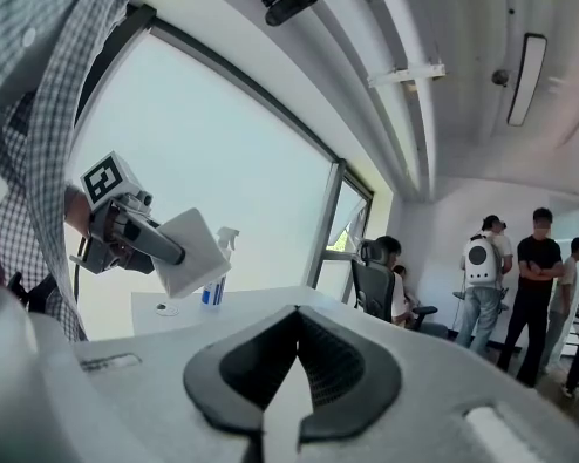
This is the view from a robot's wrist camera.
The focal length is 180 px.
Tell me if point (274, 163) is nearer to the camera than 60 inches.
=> Yes.
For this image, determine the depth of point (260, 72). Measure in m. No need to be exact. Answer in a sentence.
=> The depth of point (260, 72) is 0.70 metres.
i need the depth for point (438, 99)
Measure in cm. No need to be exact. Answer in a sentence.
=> Point (438, 99) lies at roughly 140 centimetres from the camera.
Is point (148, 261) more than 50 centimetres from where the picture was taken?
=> No.
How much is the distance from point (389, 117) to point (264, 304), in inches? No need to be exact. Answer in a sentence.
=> As the crow flies, point (389, 117) to point (264, 304) is 54 inches.
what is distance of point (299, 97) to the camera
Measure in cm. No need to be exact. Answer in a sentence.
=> From the lens, point (299, 97) is about 83 centimetres away.
